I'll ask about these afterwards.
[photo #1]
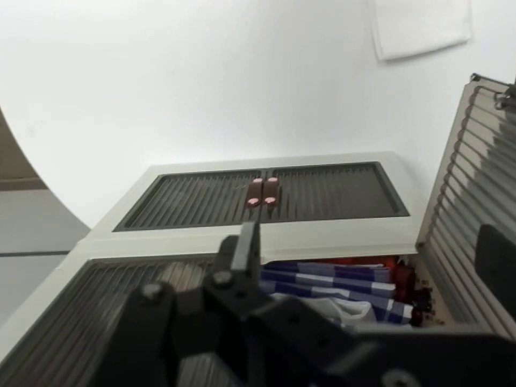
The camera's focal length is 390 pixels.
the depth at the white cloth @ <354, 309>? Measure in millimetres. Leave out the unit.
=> 432
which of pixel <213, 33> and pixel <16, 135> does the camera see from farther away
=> pixel <16, 135>
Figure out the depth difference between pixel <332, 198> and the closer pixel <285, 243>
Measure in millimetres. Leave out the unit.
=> 103
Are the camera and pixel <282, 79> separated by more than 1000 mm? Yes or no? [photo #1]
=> No.
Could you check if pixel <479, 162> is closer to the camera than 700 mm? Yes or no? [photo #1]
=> Yes.
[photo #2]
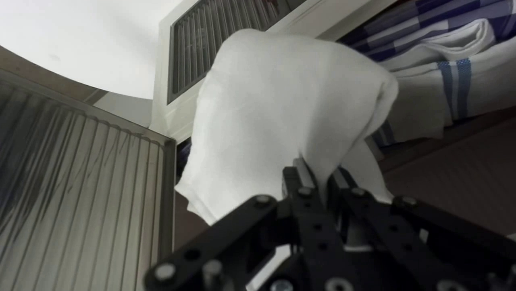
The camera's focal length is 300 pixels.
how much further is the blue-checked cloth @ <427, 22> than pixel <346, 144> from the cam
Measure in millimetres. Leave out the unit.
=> 103
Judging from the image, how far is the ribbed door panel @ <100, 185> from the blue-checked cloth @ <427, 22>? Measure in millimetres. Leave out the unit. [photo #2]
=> 325
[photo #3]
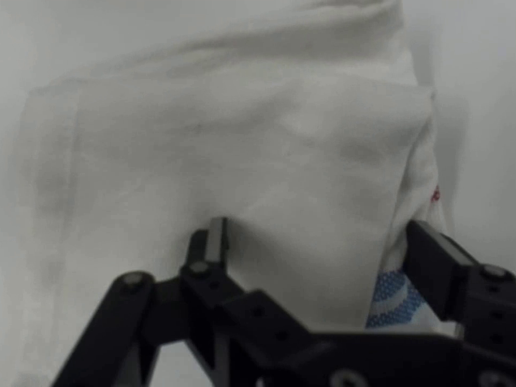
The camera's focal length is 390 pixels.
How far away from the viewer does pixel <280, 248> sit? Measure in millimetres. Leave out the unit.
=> 162
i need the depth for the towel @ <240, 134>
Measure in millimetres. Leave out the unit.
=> 158
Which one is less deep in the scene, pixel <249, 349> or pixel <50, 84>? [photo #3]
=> pixel <249, 349>
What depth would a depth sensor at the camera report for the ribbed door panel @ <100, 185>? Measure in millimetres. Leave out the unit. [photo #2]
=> 273
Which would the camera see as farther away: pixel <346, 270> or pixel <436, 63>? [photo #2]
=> pixel <436, 63>
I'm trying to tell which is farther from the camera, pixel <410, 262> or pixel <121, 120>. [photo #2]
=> pixel <121, 120>
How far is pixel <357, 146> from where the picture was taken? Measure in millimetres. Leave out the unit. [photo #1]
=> 720
